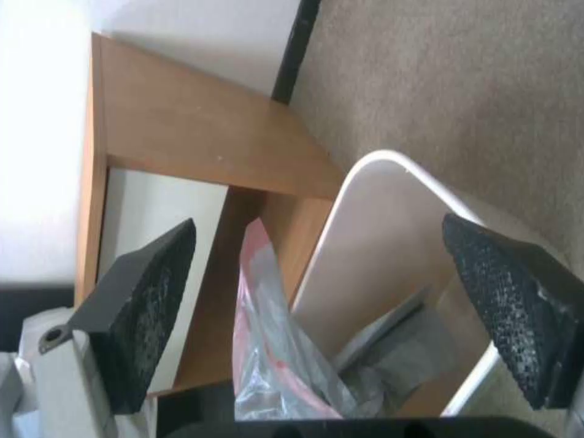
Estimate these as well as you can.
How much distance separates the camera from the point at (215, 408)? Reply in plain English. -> In this image, the depth of the point at (215, 408) is roughly 0.711 m.
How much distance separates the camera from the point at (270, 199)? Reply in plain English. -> In this image, the depth of the point at (270, 199) is roughly 0.729 m.
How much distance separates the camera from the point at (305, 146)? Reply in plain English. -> In this image, the depth of the point at (305, 146) is roughly 0.646 m.
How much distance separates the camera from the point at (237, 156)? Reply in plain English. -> In this image, the depth of the point at (237, 156) is roughly 0.471 m.
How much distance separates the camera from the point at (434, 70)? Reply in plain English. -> In this image, the depth of the point at (434, 70) is roughly 0.501 m.
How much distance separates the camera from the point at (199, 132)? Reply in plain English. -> In this image, the depth of the point at (199, 132) is roughly 0.467 m.
